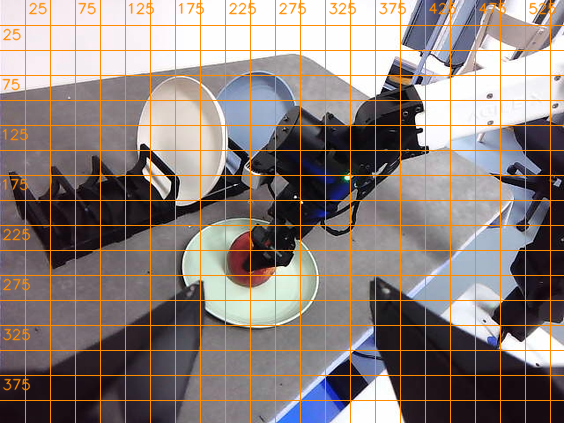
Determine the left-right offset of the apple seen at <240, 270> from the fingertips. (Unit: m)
0.068 metres left.

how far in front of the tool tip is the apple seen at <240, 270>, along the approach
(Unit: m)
0.381 metres.

